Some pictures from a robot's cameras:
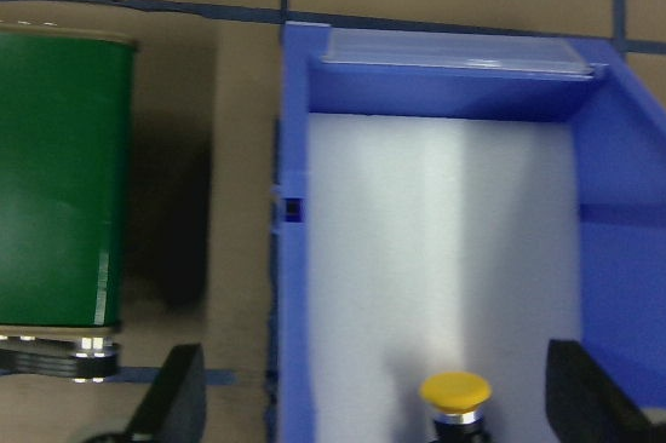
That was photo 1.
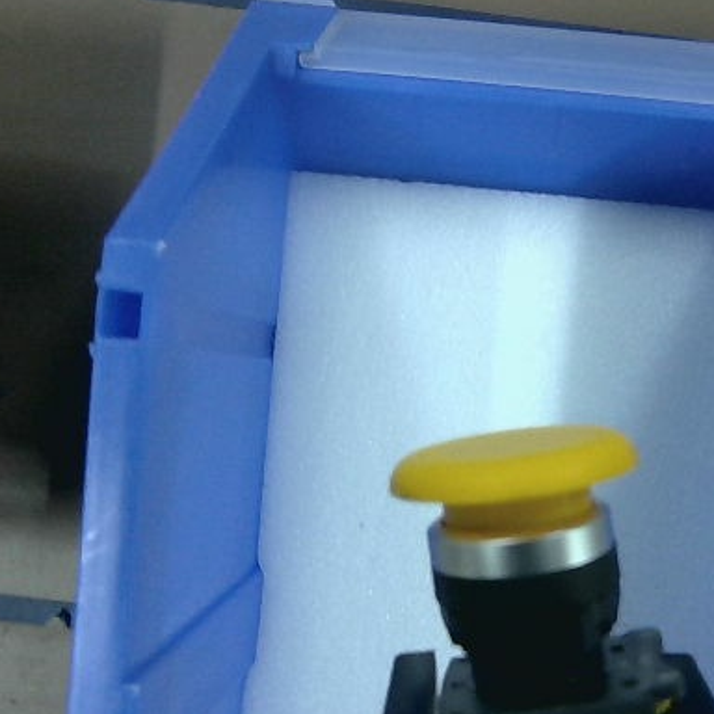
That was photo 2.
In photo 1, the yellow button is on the right.
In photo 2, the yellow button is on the right.
